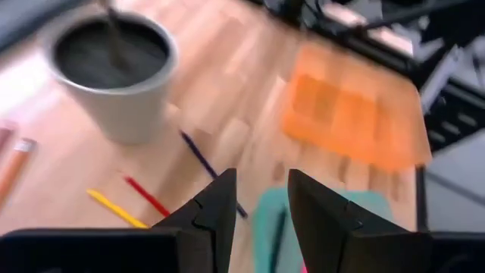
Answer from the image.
Operator: An arm moving in from the image's right side grabs the first object it reaches horizontally. Which is it, the dark thin stick at 191,144 or the orange pencil at 26,145?
Robot: The dark thin stick
Operator: If I nudge the red pencil at 129,179 closer to the orange pencil at 26,145, which way does it travel in the photo, right or left?
Robot: Left
